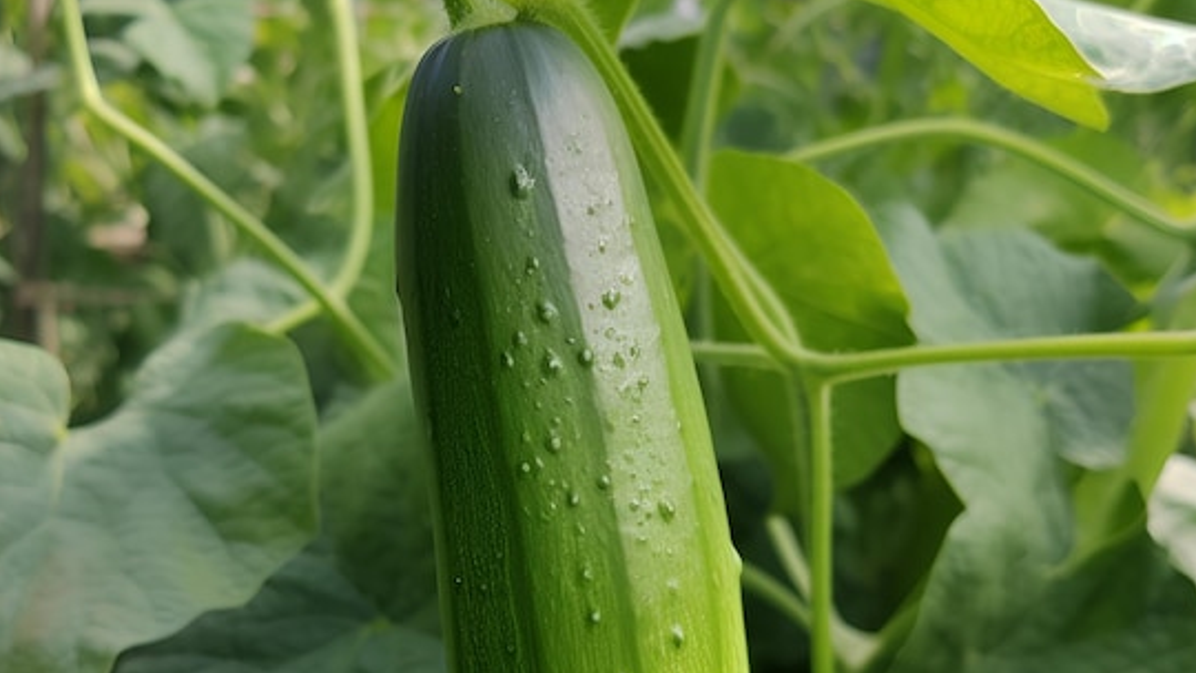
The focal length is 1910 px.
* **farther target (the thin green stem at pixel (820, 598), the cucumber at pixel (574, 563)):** the thin green stem
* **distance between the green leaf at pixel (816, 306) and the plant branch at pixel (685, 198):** 9 centimeters
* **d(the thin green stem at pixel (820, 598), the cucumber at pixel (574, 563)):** 9 centimeters
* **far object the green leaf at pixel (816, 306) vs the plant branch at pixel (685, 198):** the green leaf
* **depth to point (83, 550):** 37 centimeters
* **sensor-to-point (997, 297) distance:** 45 centimeters
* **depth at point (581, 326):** 30 centimeters
